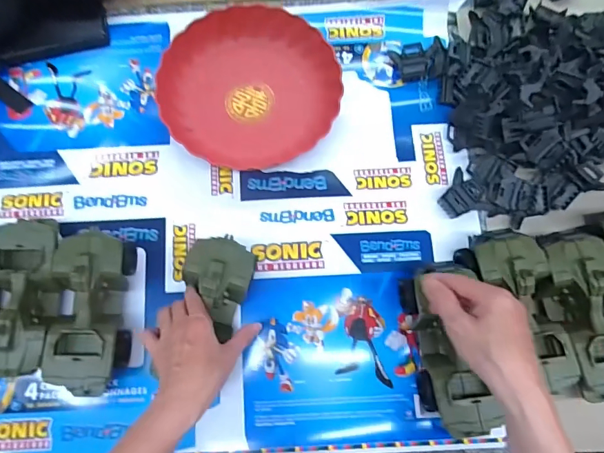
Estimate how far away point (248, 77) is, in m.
0.55
